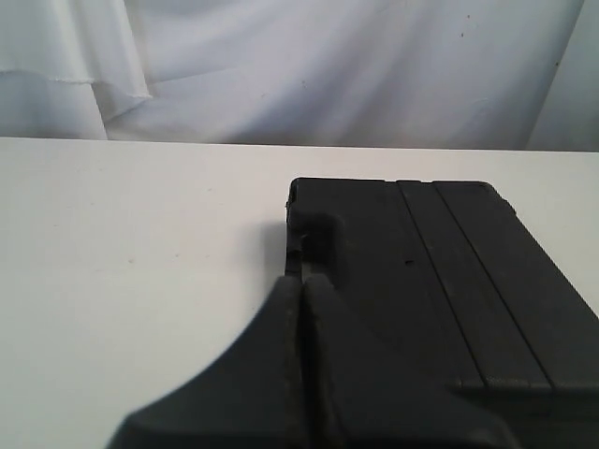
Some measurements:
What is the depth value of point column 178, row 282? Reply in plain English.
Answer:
Maybe 0.424m.
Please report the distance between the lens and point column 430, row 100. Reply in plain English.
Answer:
About 0.873m from the camera.
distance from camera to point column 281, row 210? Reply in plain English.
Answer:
0.541m, roughly.
